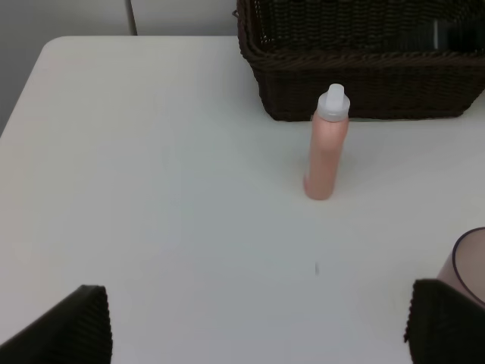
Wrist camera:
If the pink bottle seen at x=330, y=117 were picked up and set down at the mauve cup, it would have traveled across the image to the right.
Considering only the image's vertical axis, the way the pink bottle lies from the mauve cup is up.
